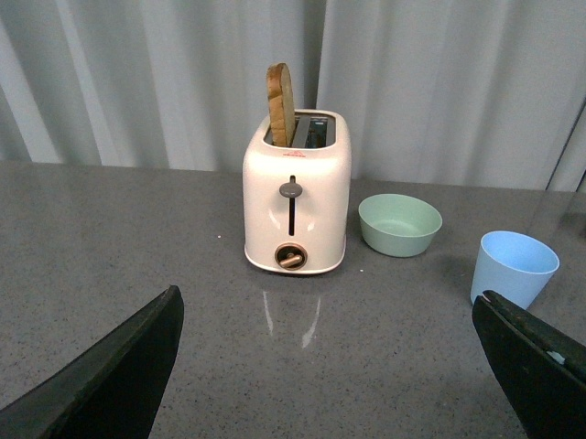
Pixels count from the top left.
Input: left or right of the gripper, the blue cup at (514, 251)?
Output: It's right for the blue cup at (514, 251).
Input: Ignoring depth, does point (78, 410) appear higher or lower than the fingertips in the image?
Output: Point (78, 410) is lower in the image.
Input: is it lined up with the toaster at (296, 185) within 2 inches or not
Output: no
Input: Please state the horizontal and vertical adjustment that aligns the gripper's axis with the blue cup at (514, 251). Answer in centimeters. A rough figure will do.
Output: It's 26 centimeters right and 18 centimeters down.
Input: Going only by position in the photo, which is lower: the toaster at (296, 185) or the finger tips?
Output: The finger tips are lower in the photo.
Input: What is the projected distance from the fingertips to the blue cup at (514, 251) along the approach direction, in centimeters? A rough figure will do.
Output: The blue cup at (514, 251): 28 centimeters.
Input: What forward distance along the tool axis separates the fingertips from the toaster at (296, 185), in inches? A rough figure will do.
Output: 11 inches ahead.
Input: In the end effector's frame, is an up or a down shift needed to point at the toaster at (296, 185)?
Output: The gripper should go down.
